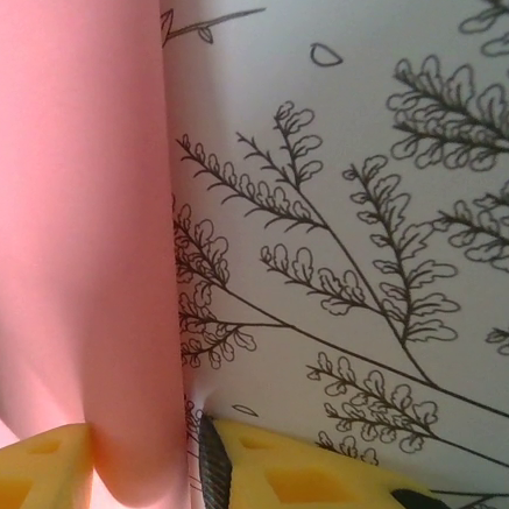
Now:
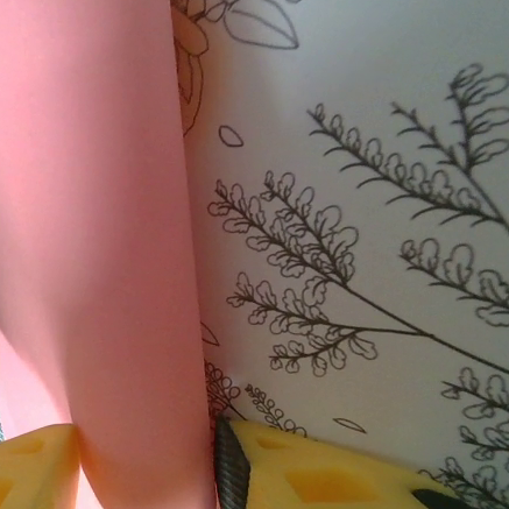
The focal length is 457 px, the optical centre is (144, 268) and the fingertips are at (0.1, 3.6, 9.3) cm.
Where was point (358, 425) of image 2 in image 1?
[251, 410]
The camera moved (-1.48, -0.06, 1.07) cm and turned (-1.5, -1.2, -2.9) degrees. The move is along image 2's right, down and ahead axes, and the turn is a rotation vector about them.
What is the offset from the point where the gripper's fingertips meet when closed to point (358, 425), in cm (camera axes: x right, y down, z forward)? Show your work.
Same point in image 1: (251, 410)
Lens distortion: small
Without the rotation = (251, 410) rotated by (1.5, 1.2, 2.9) degrees = (253, 403)
Shift in x = 253 - 358 = -105 px
Pixels from centre = 253 - 144 = 109 px
Depth = (focal length · move right - pixels from centre · move ahead) / shift = (457 · (-1.48) - 109 · 1.07) / (-105) = (-676.36 - 116.63) / (-105) = -792.99 / (-105) = 7.6 cm
Right of the camera = (x - centre x) · depth / focal length = (358 - 144) · 7.6 / 457 = 3.6 cm
Down from the camera = (y - centre y) · depth / focal length = (425 - 268) · 7.6 / 457 = 2.6 cm
Offset = (right, down, depth) - fingertips = (3.6, 2.6, 7.6) - (0.1, 3.6, 9.3) = (3.5, -1.0, -1.7) cm
Between the fingers? maybe
